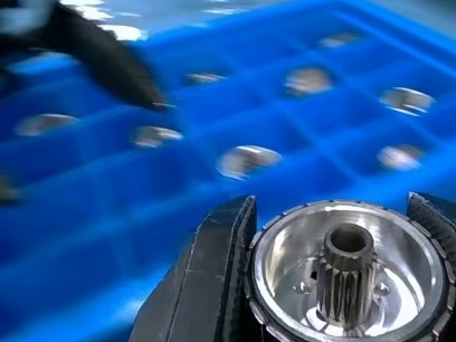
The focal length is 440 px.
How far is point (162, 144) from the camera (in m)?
0.230
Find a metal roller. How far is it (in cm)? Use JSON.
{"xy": [348, 296], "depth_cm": 7.0}
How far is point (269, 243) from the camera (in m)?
0.078
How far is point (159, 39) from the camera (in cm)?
28.9
